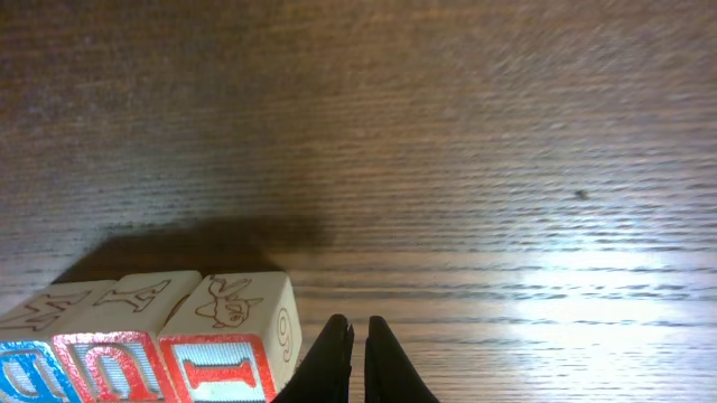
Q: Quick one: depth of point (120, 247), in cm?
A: Approximately 12.6 cm.
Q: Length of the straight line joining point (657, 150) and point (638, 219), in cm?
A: Approximately 2.1 cm.
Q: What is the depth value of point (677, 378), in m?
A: Approximately 0.125 m.
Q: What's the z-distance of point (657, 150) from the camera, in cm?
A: Approximately 9.9 cm.
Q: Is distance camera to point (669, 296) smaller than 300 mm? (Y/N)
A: Y.
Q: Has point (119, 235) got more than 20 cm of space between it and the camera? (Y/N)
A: N.
